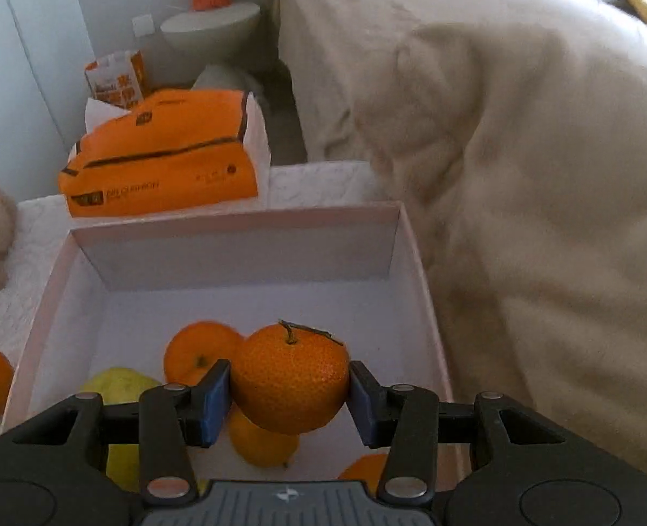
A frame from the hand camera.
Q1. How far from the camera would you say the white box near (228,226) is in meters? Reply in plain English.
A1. The depth is 0.212 m.

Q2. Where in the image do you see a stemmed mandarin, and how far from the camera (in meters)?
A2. (291,373), 0.109 m

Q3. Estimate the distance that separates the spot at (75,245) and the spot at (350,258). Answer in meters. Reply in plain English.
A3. Somewhere around 0.167 m.

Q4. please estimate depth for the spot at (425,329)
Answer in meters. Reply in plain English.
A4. Estimated at 0.172 m.

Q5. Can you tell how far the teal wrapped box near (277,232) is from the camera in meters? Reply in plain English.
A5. This image doesn't seem to have a teal wrapped box in it.

